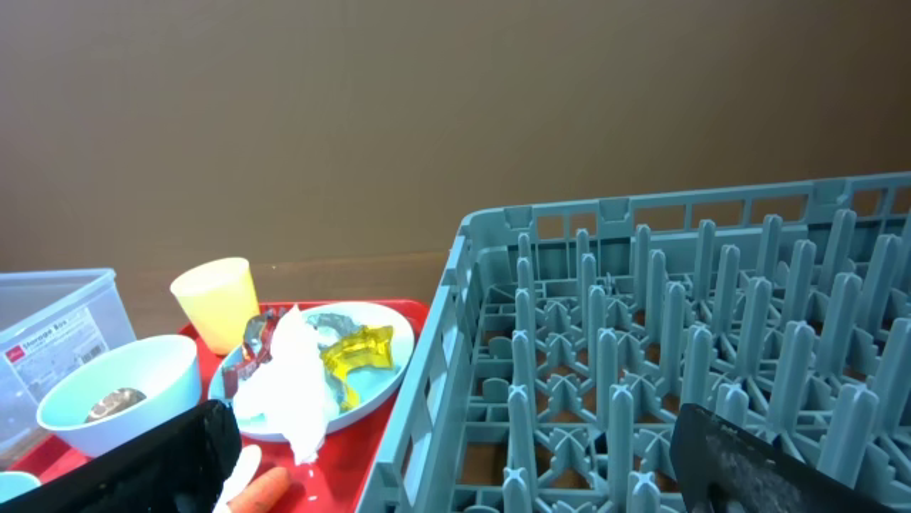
Q: What is the current distance between the fingertips and the light blue plate at [375, 382]? Answer in m.
A: 0.306
Q: gripper has to go right for the white tissue?
A: no
Q: What is the Euclidean distance from the gripper fingertips to the light blue bowl at [153, 365]? Answer in m.
A: 0.437
Q: Is 0.8 m more than the distance from the fingertips to the yellow cup?
A: yes
Q: Along the line the hand is pointing, how far ahead of the fingertips does the white tissue lie? Answer in m.
A: 0.192
